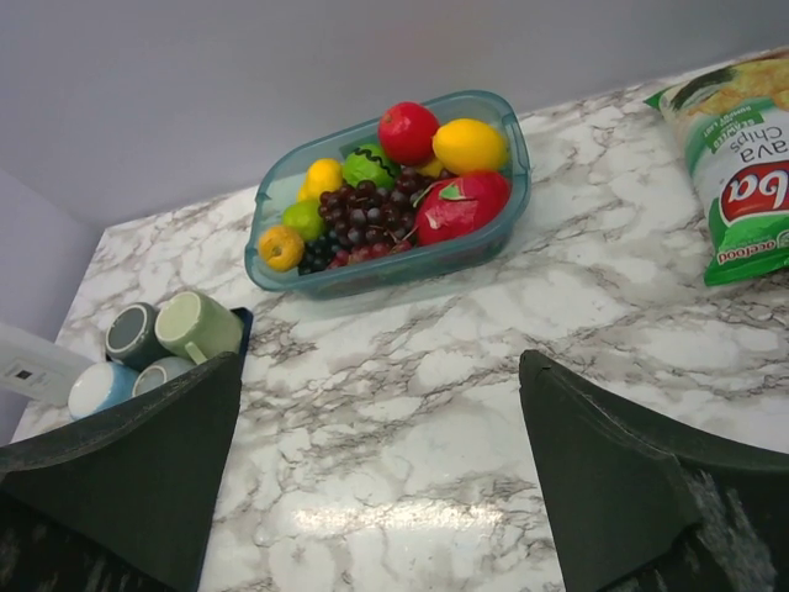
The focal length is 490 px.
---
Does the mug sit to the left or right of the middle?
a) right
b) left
b)
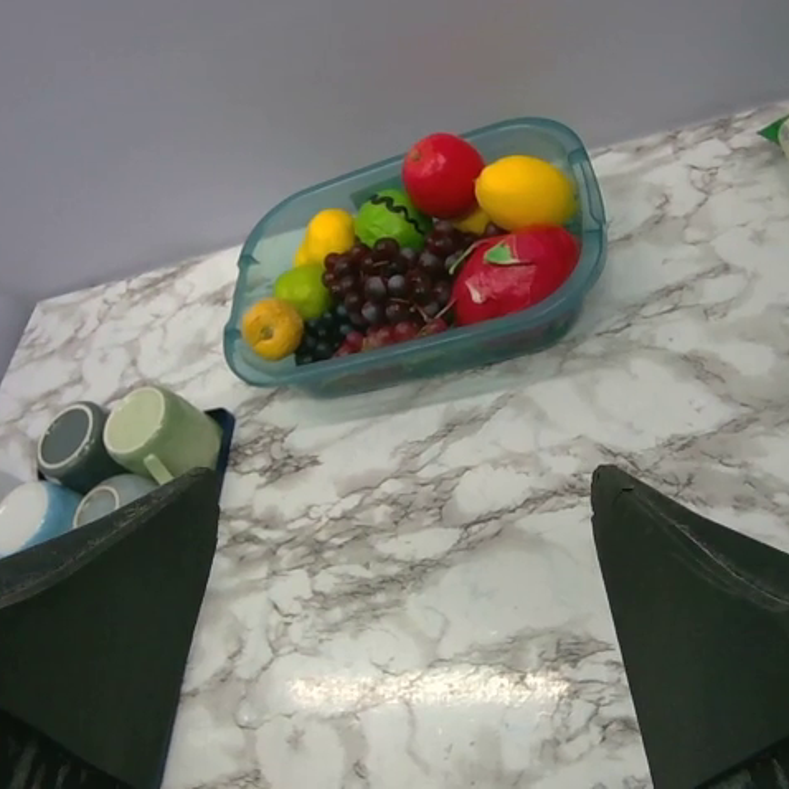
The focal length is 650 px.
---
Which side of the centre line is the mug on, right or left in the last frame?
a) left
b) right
a)
